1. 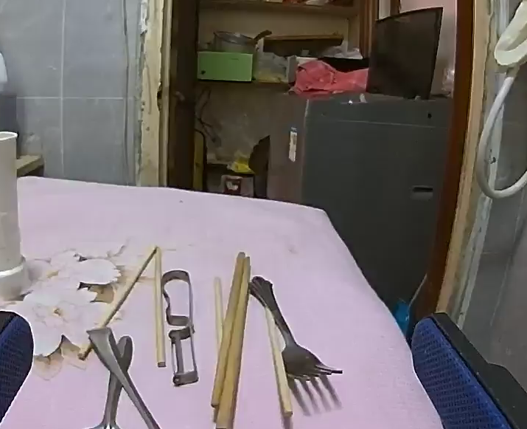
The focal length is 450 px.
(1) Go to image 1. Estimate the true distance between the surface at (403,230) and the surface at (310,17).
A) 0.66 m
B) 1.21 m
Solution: B
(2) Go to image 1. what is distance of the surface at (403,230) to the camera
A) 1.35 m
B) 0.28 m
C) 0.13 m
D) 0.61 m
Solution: A
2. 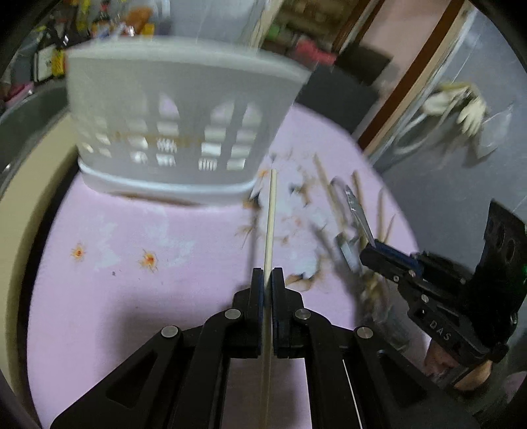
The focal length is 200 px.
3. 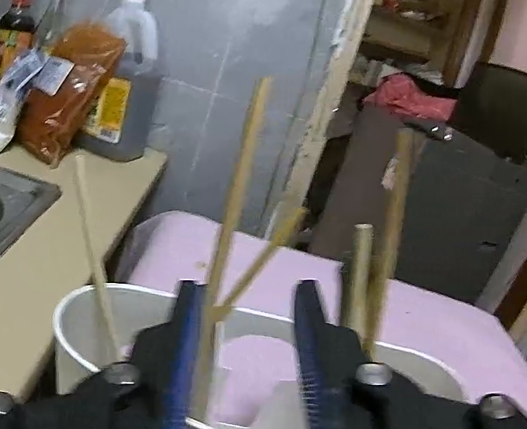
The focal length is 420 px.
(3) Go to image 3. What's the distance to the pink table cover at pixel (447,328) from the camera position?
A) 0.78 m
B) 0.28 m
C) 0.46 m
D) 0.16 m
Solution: C
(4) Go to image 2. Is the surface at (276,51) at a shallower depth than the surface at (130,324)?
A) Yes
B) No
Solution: B
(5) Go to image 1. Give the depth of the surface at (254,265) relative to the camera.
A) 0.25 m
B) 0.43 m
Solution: B
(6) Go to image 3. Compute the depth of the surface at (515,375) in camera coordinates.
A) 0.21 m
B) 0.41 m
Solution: B
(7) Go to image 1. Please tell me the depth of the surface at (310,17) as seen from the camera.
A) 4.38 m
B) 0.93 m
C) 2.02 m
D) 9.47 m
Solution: C
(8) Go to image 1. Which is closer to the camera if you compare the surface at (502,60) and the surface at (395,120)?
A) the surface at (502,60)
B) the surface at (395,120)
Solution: A
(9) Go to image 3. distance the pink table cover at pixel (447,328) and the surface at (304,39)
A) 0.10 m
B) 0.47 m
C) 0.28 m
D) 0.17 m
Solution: B
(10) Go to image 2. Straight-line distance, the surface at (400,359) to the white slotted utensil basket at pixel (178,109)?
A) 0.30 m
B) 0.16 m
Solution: B
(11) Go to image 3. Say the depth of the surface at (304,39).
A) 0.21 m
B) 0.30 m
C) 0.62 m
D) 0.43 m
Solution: C
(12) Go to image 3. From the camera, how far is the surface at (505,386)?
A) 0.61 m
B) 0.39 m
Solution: B
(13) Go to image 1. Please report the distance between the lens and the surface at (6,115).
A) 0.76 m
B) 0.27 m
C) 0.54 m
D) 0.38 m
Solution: A
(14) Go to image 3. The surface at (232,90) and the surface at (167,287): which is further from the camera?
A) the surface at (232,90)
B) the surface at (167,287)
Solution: A
